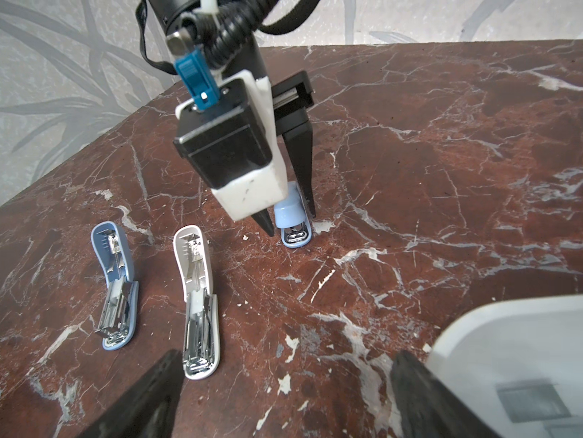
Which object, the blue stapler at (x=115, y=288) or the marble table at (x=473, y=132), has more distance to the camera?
The marble table.
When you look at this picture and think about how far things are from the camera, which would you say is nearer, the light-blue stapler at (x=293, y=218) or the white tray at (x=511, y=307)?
The white tray.
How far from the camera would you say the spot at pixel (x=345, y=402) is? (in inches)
5.9 inches.
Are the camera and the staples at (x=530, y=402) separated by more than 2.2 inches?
Yep.
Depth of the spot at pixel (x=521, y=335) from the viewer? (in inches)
4.4 inches.
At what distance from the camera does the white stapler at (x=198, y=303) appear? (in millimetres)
198 millimetres.
